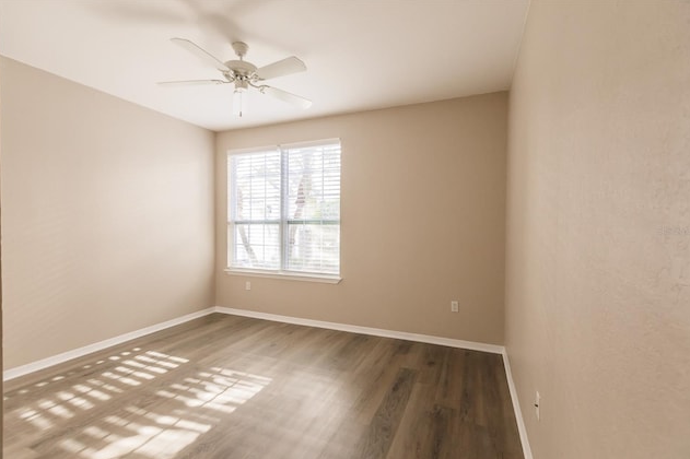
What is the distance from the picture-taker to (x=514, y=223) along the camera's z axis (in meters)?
2.49

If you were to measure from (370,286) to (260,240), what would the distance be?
176 cm

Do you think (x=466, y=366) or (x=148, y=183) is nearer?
(x=466, y=366)

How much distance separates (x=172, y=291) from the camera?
4020 millimetres

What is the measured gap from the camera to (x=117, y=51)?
250 cm

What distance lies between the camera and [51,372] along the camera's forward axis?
2725 millimetres

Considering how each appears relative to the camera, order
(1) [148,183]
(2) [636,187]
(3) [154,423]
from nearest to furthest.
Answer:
1. (2) [636,187]
2. (3) [154,423]
3. (1) [148,183]

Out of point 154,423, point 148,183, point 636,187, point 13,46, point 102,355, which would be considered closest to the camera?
point 636,187

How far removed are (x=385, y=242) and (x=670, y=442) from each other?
3134 millimetres

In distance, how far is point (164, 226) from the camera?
12.9 ft

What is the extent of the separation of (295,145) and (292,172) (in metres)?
0.35

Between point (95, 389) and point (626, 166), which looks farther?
point (95, 389)

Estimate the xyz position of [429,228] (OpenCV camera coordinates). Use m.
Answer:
(0.93, -0.01, 3.41)

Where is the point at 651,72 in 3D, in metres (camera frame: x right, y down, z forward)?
(0.57, -0.29, 0.58)

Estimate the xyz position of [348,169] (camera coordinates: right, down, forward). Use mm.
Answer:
(39, -729, 3786)

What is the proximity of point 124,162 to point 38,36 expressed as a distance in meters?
1.35

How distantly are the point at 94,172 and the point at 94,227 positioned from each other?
0.57 metres

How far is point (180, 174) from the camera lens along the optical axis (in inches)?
162

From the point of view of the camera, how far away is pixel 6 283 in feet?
8.43

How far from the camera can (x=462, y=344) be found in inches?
129

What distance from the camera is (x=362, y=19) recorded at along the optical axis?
2.08 m

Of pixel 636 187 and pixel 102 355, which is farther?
pixel 102 355

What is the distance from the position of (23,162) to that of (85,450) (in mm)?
2423
